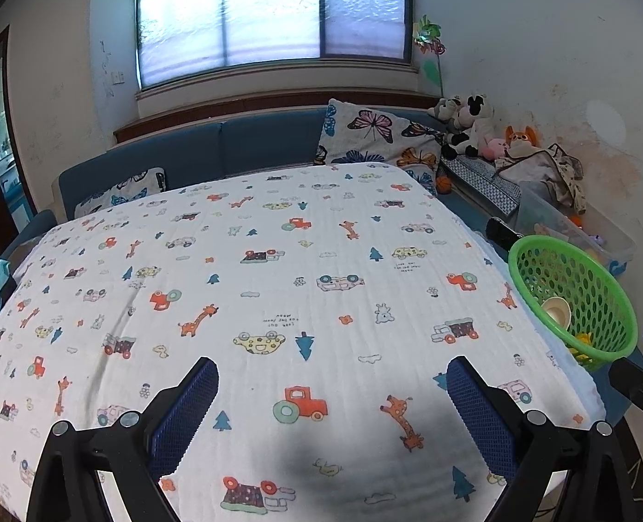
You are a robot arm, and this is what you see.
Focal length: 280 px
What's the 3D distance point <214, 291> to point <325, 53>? 206.3 cm
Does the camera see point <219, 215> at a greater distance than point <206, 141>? nope
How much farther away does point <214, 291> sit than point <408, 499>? 18.2 cm
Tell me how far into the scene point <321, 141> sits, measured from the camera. 123.7 cm
